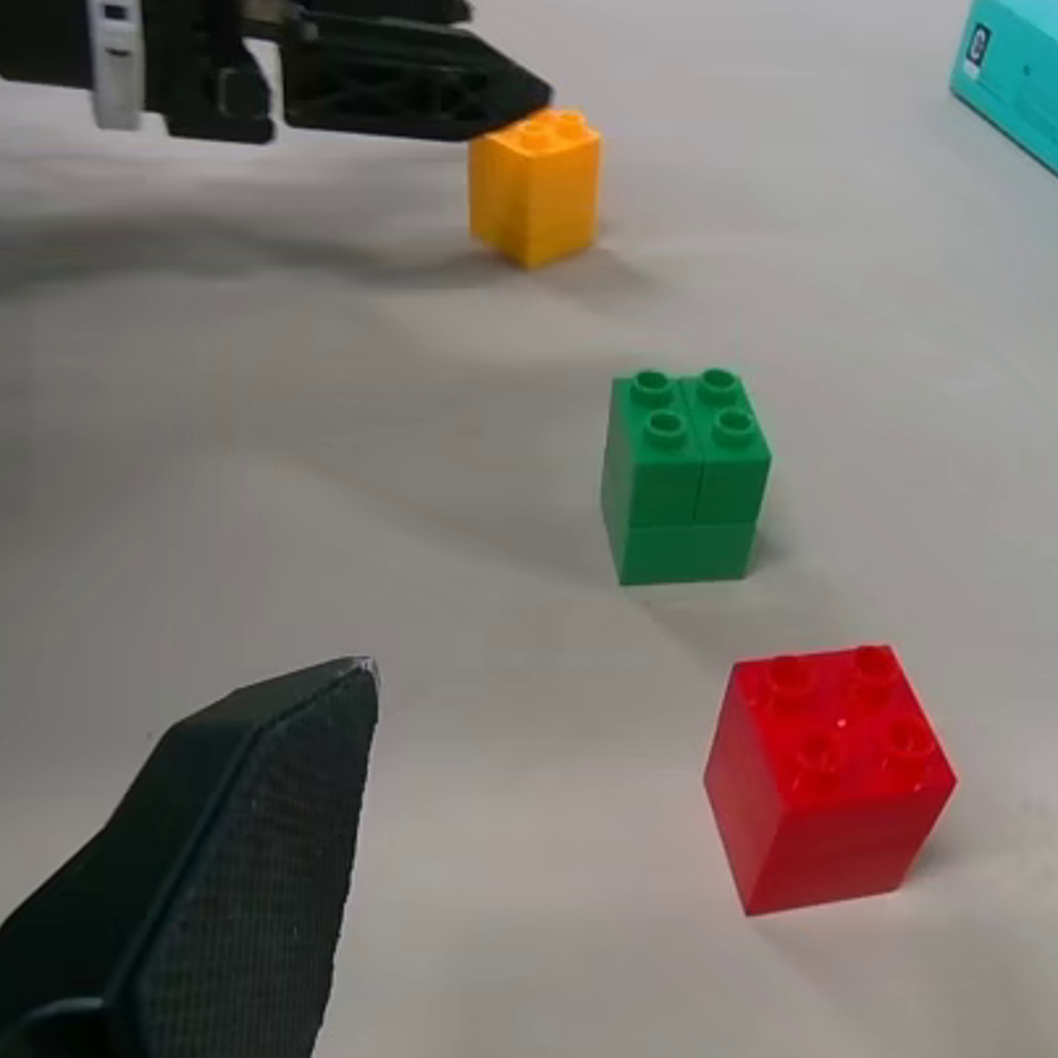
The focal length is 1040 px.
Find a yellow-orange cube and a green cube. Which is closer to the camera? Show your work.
Yellow-orange cube: pixel (536, 187), depth ≈ 30.7 cm
Green cube: pixel (686, 476), depth ≈ 21.6 cm
Depths: 21.6 < 30.7
Closer: green cube
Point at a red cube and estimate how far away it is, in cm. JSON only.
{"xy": [830, 775], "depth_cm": 15.8}
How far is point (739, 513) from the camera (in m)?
0.226
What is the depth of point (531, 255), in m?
0.325
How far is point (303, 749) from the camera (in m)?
0.082
